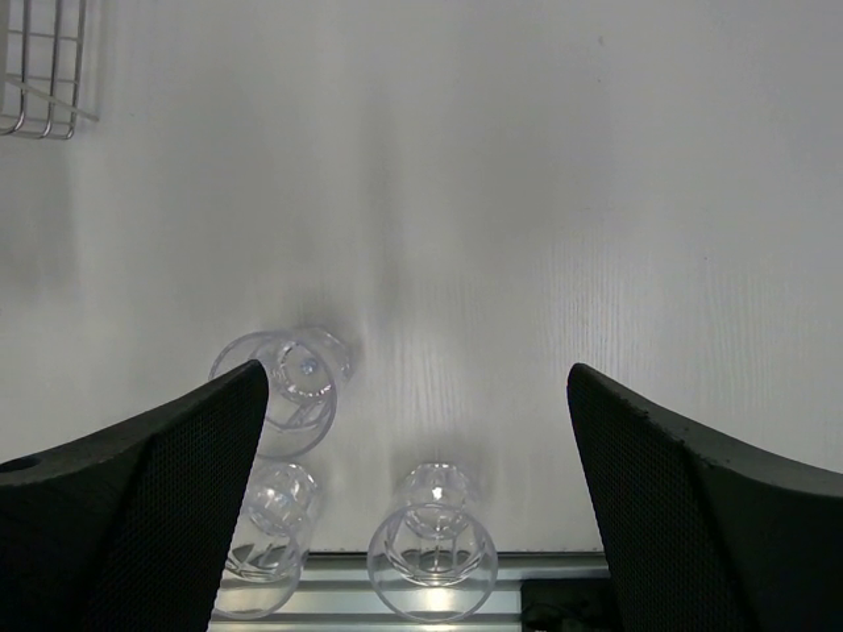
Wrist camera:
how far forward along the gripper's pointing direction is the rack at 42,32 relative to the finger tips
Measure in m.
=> 0.336 m more.
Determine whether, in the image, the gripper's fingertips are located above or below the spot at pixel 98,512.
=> The gripper's fingertips appear above the spot at pixel 98,512 in the image.
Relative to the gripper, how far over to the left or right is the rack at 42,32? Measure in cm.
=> 29.2 cm to the left, roughly.
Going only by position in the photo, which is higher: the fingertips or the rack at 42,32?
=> The rack at 42,32 is higher in the photo.
